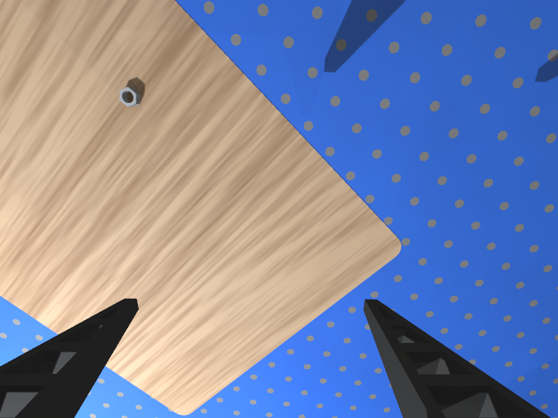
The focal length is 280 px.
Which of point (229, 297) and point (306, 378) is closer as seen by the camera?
point (229, 297)

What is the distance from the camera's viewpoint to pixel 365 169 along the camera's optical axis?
179 millimetres

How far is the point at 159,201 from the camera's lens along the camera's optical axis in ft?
0.62

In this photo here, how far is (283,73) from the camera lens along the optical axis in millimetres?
162

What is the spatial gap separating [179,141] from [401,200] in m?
0.15

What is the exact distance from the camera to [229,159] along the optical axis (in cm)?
17.9

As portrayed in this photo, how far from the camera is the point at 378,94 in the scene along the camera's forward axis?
0.17 meters

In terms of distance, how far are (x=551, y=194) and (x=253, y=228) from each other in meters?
0.20

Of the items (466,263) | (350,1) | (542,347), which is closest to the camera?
(350,1)

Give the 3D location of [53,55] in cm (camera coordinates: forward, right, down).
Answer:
(16.2, -13.1, -8.9)

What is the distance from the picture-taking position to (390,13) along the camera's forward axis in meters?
0.15

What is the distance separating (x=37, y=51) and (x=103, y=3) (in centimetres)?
4.9

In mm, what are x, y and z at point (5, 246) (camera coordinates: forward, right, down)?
(203, -200, 27)

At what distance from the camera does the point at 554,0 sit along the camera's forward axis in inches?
5.82

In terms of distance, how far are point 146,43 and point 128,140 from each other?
58 mm

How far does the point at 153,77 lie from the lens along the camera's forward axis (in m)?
0.16

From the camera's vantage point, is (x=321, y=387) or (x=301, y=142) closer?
(x=301, y=142)
